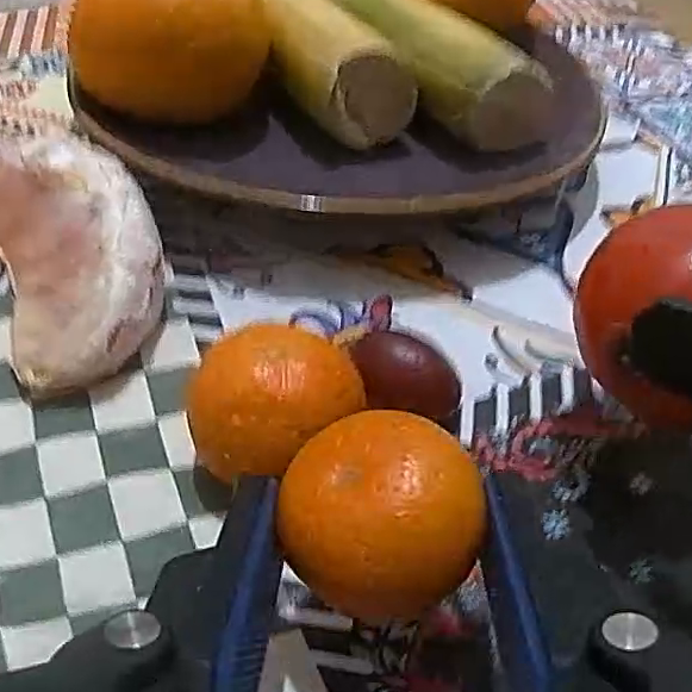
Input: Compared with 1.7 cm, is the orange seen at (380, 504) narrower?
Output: no
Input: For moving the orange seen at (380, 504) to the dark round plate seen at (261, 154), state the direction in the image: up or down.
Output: up
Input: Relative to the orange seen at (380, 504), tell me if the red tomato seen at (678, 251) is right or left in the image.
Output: right
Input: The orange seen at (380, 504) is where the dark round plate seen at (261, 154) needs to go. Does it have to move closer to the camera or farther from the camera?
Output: closer
